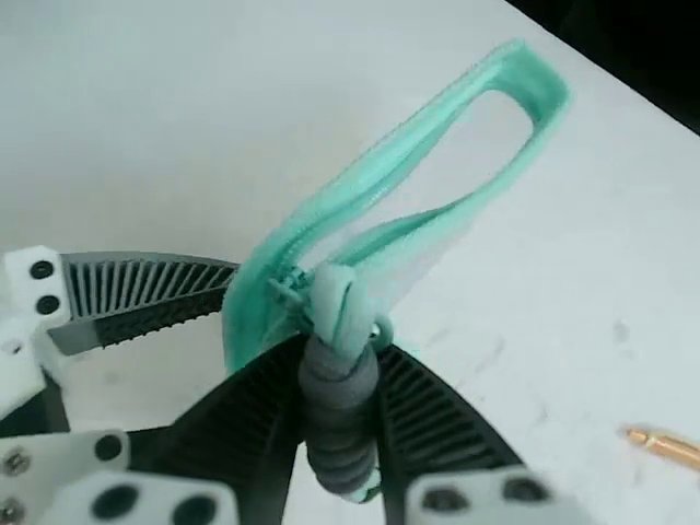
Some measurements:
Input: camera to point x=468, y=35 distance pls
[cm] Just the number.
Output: 42.2
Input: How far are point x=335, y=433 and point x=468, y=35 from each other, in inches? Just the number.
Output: 15.8
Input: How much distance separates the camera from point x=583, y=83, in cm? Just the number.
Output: 41.3
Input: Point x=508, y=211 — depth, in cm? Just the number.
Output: 37.0
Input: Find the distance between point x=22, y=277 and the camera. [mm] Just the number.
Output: 136
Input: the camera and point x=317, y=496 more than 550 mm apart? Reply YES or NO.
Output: NO
